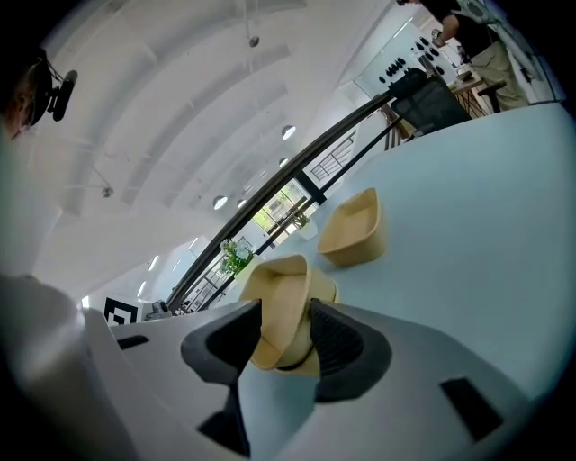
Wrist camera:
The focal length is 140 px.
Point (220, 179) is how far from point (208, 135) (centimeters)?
195.6cm.

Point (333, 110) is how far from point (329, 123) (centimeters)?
55.5cm.

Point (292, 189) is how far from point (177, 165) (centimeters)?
520.9cm.

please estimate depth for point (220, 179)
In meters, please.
4.684m.

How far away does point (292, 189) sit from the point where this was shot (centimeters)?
691.5cm.

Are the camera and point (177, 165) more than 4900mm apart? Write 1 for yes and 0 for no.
0

